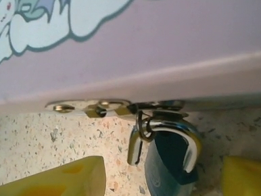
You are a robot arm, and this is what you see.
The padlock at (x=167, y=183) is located 6 mm from the end effector's fingertips.
